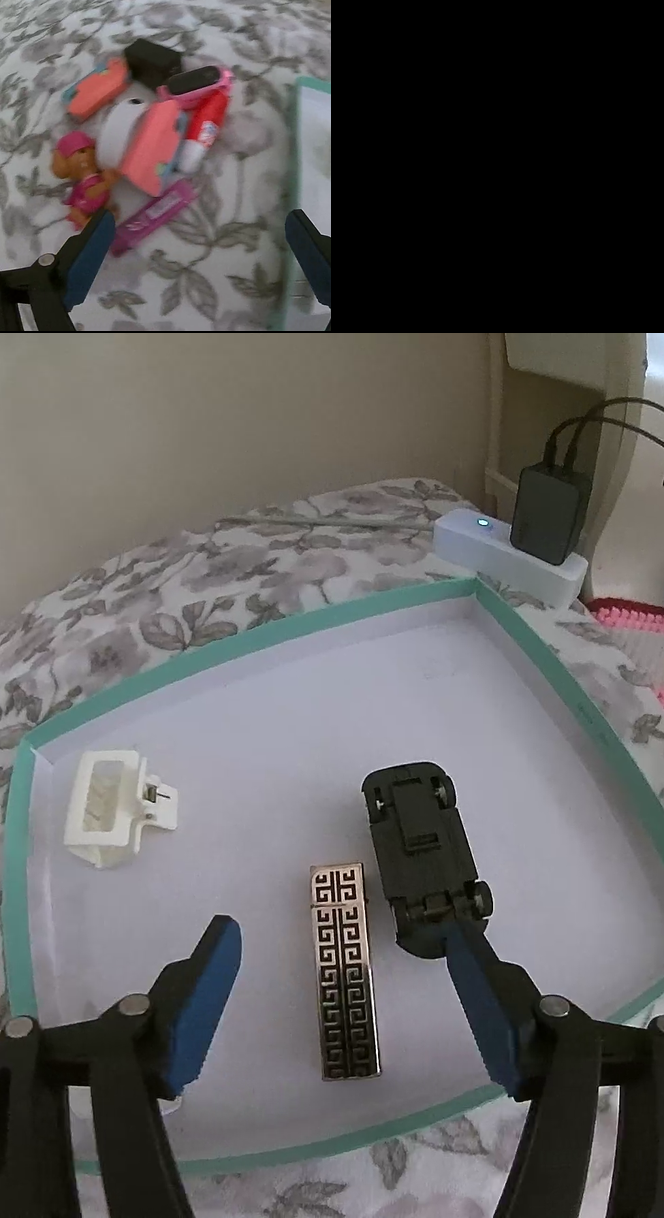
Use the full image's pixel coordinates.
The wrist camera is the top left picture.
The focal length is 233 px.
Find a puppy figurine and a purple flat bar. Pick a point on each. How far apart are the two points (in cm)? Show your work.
Puppy figurine: at (82, 176), depth: about 15.3 cm
Purple flat bar: at (153, 216), depth: about 16.1 cm
Gap across the image: about 5.9 cm
Depth gap = 16.1 - 15.3 = 0.8 cm
Total distance = sqrt(gap across the image^2 + depth gap^2) = sqrt(5.9^2 + 0.8^2) = 6.0 cm
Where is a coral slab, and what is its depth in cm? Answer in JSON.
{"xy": [149, 151], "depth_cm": 15.3}
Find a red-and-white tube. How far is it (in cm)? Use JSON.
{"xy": [205, 127], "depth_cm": 18.1}
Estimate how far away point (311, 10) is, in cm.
30.5
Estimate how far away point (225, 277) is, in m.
0.154
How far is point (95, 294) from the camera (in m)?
0.141
